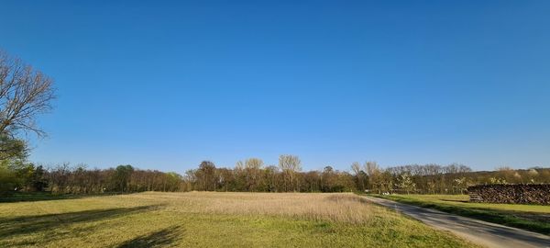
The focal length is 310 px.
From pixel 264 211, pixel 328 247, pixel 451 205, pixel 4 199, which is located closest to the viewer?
pixel 328 247

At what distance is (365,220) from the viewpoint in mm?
16203

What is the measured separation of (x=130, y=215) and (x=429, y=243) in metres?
20.5

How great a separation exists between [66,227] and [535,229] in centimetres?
2331

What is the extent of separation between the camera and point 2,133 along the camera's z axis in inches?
784

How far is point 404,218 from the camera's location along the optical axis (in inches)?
721

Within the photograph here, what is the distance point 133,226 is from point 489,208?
84.7 feet

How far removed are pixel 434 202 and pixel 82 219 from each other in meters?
33.4

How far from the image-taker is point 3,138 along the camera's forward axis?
21469 mm

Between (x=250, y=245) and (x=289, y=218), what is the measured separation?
879cm

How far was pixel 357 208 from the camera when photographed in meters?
20.4

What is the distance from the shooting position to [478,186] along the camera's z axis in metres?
36.1

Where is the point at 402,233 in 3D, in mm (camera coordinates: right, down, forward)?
(5126, 4391, 12234)

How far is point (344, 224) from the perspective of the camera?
15.6 metres

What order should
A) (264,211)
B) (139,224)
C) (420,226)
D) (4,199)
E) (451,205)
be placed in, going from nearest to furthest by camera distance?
(420,226) < (139,224) < (264,211) < (451,205) < (4,199)

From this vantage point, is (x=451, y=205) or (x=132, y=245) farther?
(x=451, y=205)

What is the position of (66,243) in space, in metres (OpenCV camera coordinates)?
(-8.10, 4.65, 11.85)

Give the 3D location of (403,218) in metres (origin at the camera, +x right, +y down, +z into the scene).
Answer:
(7.69, 5.61, 18.23)

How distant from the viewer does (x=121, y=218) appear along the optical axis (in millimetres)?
21047

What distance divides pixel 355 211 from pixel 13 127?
2265 cm

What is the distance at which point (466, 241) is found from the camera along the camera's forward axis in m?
10.6

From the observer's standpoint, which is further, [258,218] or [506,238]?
[258,218]

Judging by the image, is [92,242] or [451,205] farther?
[451,205]
